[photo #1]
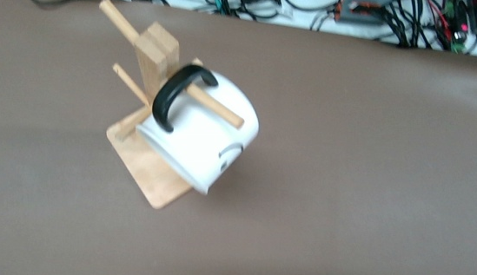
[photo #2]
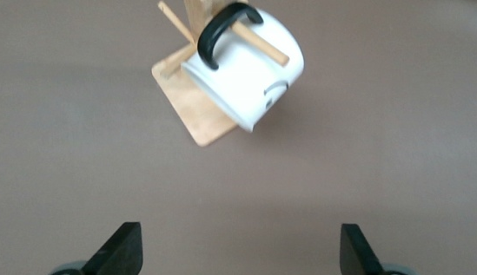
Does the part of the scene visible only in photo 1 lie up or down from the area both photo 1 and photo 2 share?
up
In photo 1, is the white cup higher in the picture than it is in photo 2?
no
